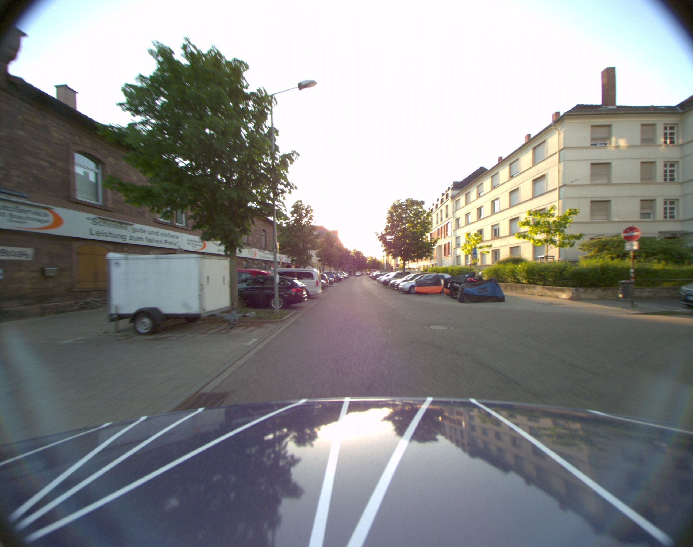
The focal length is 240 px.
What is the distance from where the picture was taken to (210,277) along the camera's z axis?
21.8 feet

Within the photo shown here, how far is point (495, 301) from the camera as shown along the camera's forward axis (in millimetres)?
12016

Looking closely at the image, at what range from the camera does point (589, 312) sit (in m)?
9.51

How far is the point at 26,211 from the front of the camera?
8.04 metres

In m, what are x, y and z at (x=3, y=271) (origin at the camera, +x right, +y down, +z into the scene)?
(-10.77, -0.14, 7.60)

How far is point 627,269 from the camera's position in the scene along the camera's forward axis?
11233 millimetres

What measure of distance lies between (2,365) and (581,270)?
1883 cm

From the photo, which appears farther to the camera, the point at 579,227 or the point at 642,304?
the point at 579,227

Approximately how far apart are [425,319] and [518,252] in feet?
77.0

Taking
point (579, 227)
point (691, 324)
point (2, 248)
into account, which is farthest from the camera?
point (579, 227)

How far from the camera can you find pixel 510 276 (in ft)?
51.8

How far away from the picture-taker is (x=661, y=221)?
19.5 metres

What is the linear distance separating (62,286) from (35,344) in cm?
461

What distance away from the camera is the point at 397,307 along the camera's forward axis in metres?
11.6

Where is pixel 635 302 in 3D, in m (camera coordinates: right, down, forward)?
(12.90, 1.18, 10.93)

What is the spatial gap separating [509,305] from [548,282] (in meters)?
3.47

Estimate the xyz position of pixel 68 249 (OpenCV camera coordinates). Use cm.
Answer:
(-1067, -101, 929)

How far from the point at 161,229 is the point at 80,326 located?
751 cm

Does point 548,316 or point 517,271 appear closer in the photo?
point 548,316

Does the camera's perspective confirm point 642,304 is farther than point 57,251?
Yes

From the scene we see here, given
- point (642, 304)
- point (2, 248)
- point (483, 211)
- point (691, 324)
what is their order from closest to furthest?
point (691, 324)
point (2, 248)
point (642, 304)
point (483, 211)

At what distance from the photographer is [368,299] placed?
15702 mm

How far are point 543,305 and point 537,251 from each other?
50.4 ft
